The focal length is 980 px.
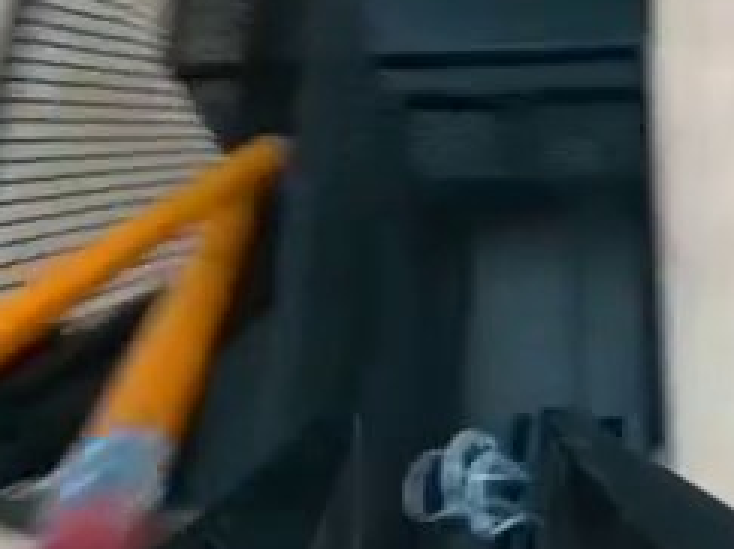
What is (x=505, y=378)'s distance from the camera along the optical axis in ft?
0.70

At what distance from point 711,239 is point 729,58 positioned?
0.165 ft

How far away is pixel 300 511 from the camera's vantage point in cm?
7.8

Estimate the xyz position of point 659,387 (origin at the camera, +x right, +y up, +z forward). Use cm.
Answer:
(6.3, -2.4, 20.9)

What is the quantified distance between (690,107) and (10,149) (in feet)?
0.53

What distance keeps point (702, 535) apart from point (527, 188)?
6.36 inches

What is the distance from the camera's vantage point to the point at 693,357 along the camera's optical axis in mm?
215

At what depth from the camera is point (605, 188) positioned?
226 millimetres

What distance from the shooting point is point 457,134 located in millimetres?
221

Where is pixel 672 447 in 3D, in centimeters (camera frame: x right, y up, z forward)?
(6.5, -3.7, 20.8)

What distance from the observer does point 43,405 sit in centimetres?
14.1

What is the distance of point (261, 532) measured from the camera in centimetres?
7.4

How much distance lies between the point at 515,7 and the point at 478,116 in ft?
0.20

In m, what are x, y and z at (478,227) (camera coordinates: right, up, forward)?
(0.026, 0.011, 0.230)

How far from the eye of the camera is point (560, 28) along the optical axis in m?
0.25

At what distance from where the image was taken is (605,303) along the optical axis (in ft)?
0.71
